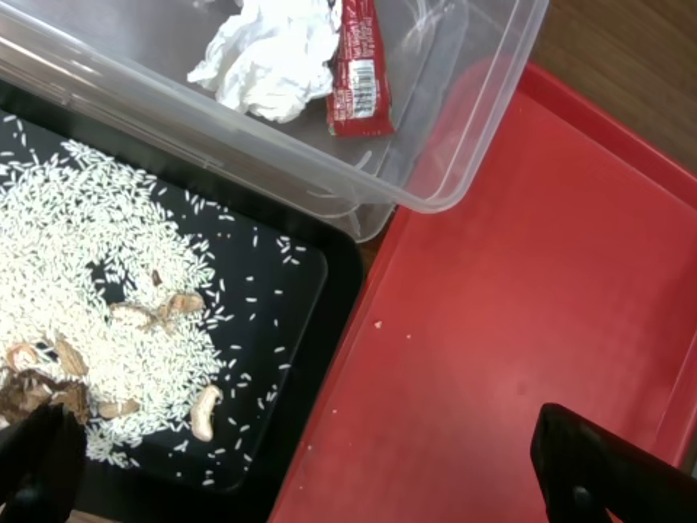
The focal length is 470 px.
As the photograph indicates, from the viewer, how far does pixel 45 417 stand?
0.080 metres

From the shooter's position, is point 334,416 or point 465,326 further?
point 465,326

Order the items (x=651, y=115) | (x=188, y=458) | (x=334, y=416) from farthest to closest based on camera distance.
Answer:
1. (x=651, y=115)
2. (x=334, y=416)
3. (x=188, y=458)

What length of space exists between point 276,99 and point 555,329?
0.261 metres

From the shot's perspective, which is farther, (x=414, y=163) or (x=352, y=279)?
(x=414, y=163)

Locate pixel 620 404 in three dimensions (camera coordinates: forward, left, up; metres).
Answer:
(0.387, -0.213, -0.113)

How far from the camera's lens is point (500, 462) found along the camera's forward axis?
351mm

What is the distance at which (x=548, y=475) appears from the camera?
0.093 m

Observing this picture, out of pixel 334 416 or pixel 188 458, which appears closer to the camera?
pixel 188 458

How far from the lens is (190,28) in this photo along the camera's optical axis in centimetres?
27.2

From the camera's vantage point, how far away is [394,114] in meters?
0.313

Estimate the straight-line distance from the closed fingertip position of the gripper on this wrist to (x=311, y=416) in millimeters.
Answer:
195

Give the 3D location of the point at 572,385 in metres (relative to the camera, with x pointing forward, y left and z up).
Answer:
(0.371, -0.169, -0.094)

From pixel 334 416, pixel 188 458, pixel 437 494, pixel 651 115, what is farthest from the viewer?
pixel 651 115

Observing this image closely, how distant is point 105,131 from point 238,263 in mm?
105

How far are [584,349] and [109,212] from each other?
0.350 meters

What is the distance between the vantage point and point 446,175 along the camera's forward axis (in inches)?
8.79

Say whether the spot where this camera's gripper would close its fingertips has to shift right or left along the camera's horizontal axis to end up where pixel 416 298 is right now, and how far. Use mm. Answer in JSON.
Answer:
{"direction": "right", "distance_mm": 54}

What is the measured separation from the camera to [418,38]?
1.043 ft

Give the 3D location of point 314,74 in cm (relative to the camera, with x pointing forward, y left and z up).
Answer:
(26.1, 1.9, 10.4)

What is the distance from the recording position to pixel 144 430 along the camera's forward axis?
0.269 metres

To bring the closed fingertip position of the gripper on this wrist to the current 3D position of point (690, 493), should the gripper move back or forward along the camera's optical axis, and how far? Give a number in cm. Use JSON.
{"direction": "back", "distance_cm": 3.1}

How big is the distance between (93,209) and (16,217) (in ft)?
0.132

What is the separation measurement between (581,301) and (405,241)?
15.3 centimetres

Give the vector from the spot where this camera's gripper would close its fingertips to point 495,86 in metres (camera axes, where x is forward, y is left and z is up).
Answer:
(0.133, -0.078, 0.117)

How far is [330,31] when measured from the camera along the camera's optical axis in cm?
26.2

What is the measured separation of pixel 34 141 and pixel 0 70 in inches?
1.60
